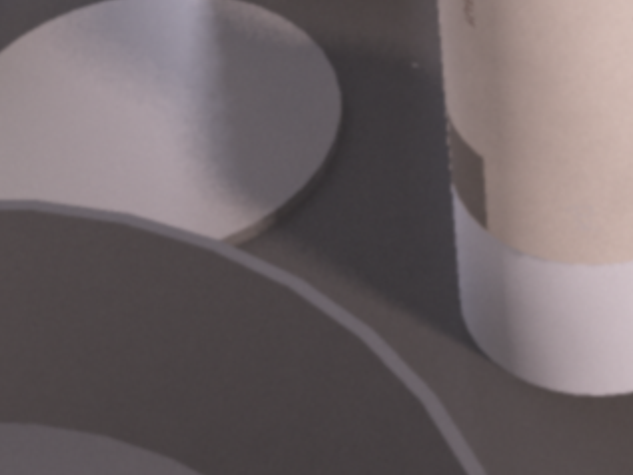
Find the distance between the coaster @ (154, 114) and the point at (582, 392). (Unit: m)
0.135 m
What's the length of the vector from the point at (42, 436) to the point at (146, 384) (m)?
0.027 m
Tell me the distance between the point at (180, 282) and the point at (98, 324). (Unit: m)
0.023 m
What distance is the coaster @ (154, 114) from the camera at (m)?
0.551 m
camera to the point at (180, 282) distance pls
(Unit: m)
0.463 m
